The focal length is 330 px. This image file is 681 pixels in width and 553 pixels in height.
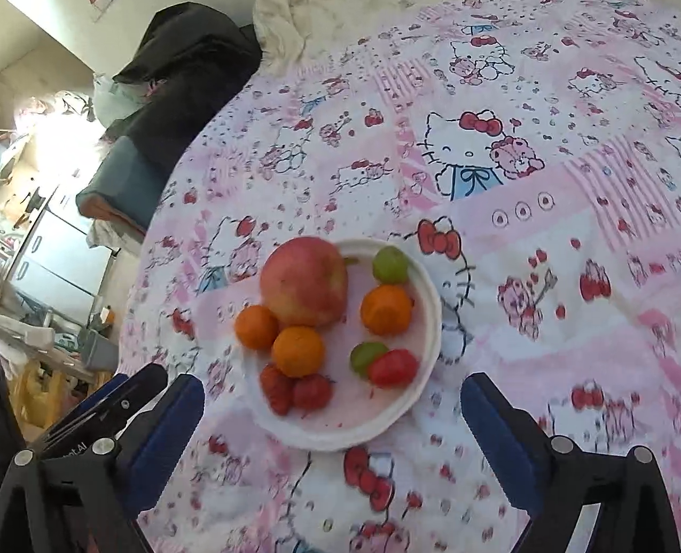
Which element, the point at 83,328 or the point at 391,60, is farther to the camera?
the point at 83,328

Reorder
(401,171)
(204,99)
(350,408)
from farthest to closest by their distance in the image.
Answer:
1. (204,99)
2. (401,171)
3. (350,408)

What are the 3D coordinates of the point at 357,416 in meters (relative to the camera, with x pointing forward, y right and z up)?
(0.250, 0.014, -0.113)

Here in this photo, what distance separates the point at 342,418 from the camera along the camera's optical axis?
25.4 cm

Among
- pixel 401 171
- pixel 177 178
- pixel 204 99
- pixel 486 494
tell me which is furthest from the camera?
pixel 204 99

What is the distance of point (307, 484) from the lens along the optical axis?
0.766 feet

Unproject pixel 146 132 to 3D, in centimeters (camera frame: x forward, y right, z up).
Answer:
(58.9, -42.9, 32.4)

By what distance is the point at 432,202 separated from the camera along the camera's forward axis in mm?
291

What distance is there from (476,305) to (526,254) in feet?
0.190

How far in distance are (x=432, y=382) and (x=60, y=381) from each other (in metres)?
1.753

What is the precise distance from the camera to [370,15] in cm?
70.0

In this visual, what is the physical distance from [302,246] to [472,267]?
142mm

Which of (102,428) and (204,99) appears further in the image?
(204,99)

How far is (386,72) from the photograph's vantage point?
1.484 feet

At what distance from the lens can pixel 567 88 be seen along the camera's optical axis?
0.263 metres

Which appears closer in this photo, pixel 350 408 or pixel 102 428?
pixel 102 428

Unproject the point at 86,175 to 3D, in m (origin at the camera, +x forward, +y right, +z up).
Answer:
(2.131, -2.194, 0.895)

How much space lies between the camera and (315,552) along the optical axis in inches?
7.24

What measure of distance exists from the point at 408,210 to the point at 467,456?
8.51 inches

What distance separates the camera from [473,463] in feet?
0.612

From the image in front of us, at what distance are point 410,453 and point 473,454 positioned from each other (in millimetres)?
47

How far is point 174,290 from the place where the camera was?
16.32 inches

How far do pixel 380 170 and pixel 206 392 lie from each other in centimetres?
32.6
